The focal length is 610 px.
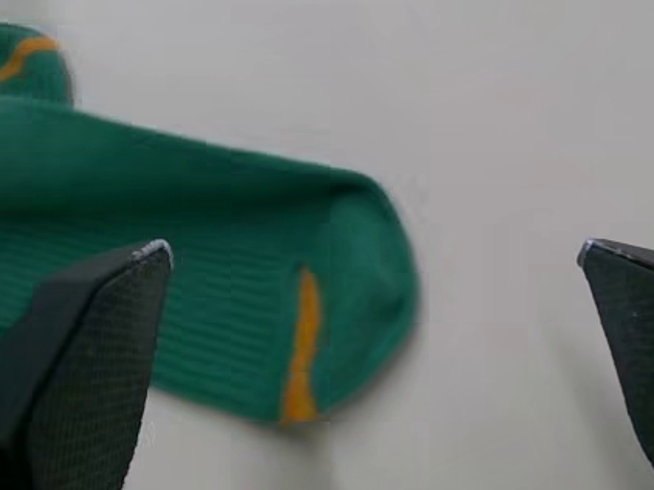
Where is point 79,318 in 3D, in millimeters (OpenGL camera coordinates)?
(-28, -8, -69)

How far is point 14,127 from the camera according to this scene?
0.167 m

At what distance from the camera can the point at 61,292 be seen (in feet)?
0.242

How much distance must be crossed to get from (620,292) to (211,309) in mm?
100

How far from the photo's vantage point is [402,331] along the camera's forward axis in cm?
15.1

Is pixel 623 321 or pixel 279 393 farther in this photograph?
pixel 279 393

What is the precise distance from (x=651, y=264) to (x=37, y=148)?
15.3 centimetres

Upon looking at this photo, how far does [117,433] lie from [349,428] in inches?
3.11

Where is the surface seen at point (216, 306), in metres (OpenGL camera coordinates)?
(-0.028, -0.015, -0.159)

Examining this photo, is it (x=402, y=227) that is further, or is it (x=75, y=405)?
(x=402, y=227)

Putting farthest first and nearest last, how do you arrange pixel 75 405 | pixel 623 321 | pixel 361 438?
pixel 361 438 > pixel 623 321 > pixel 75 405

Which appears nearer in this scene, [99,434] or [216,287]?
[99,434]

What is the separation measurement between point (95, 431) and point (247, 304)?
0.287 ft

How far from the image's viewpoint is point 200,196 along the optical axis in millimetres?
164

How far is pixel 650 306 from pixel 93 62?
18.9 centimetres

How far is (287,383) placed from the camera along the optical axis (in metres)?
0.150

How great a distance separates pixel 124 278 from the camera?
82mm

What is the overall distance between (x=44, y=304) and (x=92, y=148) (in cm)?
10.3

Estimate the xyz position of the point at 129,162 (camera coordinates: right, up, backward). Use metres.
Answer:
(-0.053, 0.022, -0.161)

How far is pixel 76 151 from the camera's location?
16.5cm

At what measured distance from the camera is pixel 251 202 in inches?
6.62

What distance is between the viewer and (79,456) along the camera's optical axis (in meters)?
0.068

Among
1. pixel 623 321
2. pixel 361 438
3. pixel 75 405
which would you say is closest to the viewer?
pixel 75 405
